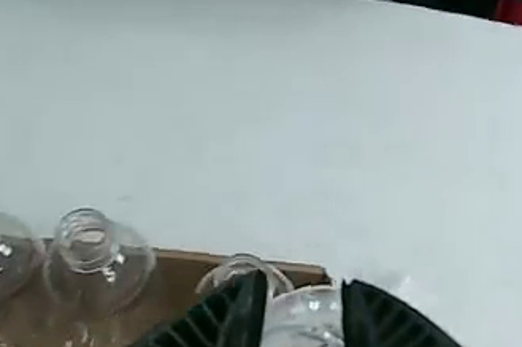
Depth of the bottle at <100, 263> from the viewer? I need it in mm. The depth is 252 mm.
How wide is the bottle at <100, 263>, for grasping purposes? I need it in mm. Around 34 mm, I'd say.
